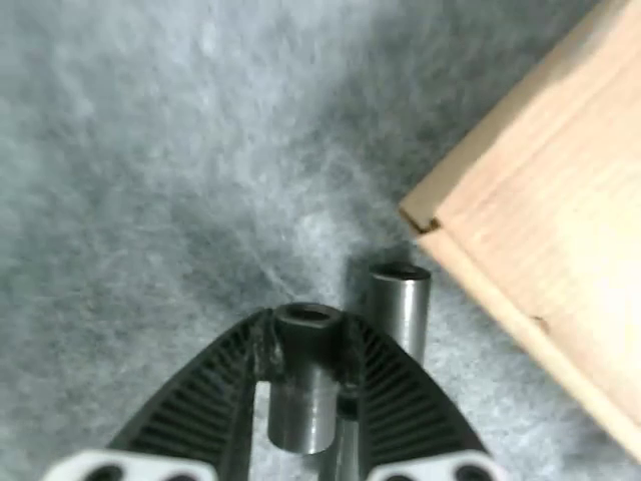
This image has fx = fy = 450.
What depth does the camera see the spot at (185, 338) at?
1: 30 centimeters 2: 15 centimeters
2

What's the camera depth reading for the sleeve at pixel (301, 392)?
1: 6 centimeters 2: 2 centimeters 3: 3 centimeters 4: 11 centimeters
4

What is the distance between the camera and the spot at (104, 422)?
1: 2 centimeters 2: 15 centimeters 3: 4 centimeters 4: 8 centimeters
2

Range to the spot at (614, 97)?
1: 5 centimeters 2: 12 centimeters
2

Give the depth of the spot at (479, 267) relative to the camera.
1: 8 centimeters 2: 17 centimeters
1

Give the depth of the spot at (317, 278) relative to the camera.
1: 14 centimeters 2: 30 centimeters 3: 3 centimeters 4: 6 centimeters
1

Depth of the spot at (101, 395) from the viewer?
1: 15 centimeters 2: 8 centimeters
1

